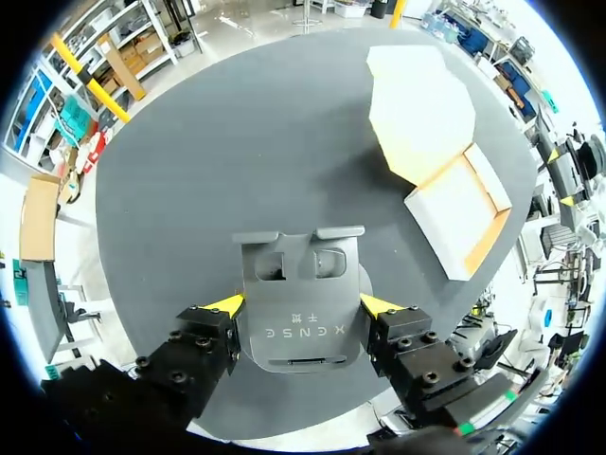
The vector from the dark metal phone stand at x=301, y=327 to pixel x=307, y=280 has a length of 1.0 in.
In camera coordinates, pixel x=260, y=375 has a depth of 8.0 in.
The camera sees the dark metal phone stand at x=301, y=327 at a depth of 3.5 in.
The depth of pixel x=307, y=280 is 3.6 in.
